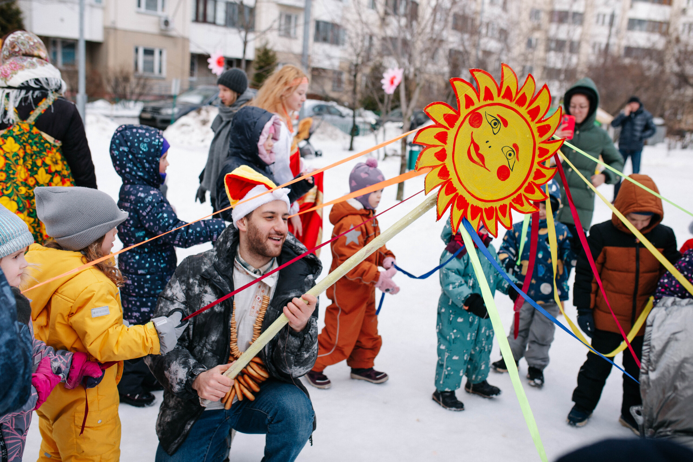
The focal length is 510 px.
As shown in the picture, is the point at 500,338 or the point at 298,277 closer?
the point at 500,338

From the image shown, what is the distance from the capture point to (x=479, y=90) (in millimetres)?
1649

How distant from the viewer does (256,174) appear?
2.27m

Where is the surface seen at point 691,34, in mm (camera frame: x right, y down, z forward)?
(12329, -7018, 18188)

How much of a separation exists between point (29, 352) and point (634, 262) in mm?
3028

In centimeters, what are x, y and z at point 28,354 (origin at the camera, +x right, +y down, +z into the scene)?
(-86, 33, 138)

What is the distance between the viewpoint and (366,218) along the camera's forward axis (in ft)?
11.0

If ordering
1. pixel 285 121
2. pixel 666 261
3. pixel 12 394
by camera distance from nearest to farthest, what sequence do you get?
pixel 12 394, pixel 666 261, pixel 285 121

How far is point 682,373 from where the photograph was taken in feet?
8.52

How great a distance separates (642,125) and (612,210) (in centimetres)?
859

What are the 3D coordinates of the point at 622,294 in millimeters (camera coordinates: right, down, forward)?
(1638, 374, 3023)

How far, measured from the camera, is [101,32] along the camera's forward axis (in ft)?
76.0

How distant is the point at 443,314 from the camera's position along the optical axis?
10.5 ft

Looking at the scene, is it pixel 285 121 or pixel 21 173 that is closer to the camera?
pixel 21 173

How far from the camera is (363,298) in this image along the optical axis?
340 cm

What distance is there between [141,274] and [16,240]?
1356mm

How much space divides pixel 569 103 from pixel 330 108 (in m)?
13.7

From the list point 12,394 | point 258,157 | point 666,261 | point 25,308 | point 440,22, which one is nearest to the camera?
point 12,394

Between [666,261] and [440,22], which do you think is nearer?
[666,261]

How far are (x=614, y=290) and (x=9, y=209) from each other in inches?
142

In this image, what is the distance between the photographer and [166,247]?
2975 millimetres

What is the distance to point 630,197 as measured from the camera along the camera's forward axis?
2.96 meters

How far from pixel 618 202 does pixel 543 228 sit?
54 centimetres
